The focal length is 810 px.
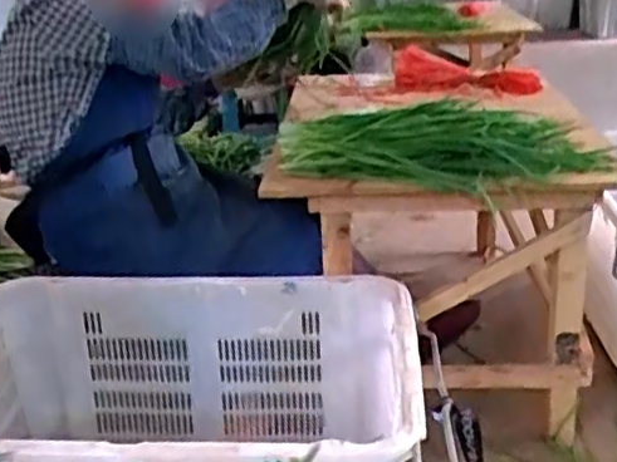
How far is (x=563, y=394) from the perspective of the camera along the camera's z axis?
1484 mm

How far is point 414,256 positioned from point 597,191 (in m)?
1.208

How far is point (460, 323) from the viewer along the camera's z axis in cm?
160.5

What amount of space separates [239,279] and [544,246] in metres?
0.523

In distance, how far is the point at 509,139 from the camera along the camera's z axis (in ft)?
4.632

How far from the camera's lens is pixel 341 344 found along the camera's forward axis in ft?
4.600

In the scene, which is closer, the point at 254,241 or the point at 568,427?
the point at 254,241

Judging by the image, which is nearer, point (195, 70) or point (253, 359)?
point (253, 359)

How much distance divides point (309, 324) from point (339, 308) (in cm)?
6.0

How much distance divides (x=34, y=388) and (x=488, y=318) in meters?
1.135

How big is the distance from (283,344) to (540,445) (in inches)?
21.53

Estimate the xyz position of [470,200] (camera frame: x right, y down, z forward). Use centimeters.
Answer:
(27.4, -5.2, 137.0)

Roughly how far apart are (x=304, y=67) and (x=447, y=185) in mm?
779

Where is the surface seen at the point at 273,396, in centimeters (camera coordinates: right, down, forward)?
(-6.2, 29.1, 143.2)

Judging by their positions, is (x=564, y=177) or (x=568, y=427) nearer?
(x=564, y=177)

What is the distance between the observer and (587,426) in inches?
62.84

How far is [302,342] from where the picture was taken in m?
1.393

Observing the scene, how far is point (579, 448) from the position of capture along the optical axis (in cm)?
155.3

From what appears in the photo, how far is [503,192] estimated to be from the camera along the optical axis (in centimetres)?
137.3

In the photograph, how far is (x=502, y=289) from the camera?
2.112 meters

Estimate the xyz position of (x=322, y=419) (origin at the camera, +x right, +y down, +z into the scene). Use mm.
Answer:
(25, 339, 1455)
